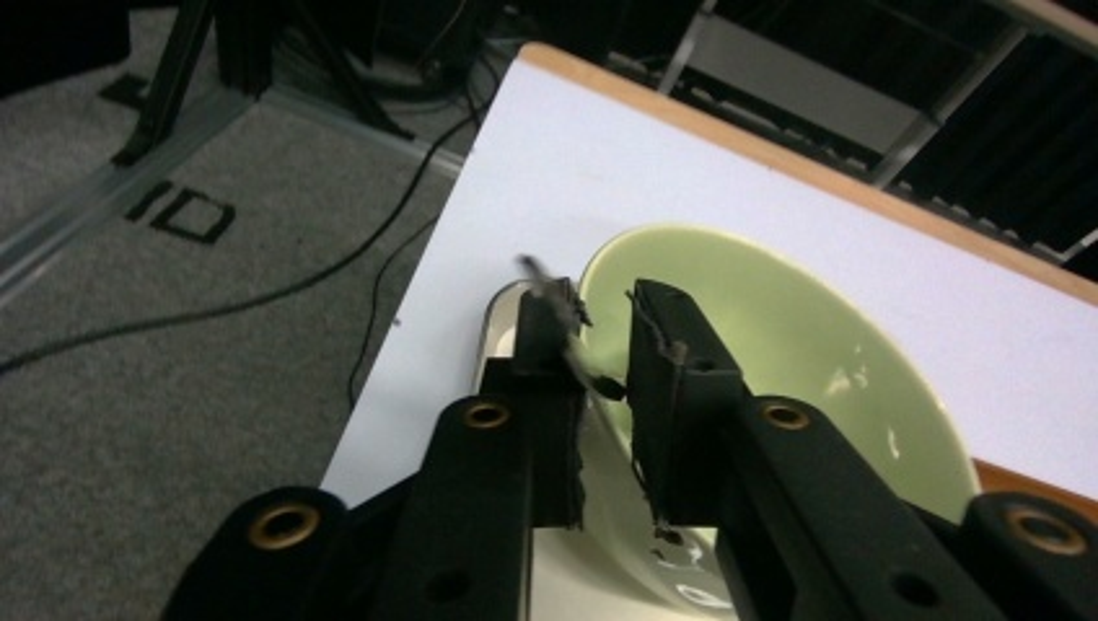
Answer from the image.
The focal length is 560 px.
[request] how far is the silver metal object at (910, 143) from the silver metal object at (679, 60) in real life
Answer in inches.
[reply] The direct distance between the silver metal object at (679, 60) and the silver metal object at (910, 143) works out to 28.4 inches.
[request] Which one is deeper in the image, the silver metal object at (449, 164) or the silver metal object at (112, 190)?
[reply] Checking the silver metal object at (112, 190) against the silver metal object at (449, 164), the farther from the camera turns out to be the silver metal object at (449, 164).
